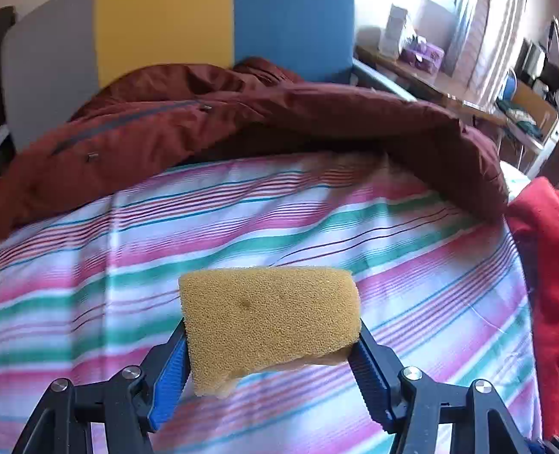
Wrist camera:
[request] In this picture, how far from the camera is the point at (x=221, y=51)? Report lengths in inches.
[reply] 22.7 in
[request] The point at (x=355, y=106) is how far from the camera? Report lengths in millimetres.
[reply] 237 mm
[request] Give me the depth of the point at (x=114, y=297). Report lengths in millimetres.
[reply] 155 mm
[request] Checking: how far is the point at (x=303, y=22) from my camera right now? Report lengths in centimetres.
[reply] 57.8 cm
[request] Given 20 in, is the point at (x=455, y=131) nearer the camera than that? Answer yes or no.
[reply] Yes
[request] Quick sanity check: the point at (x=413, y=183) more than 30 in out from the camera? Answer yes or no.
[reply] No
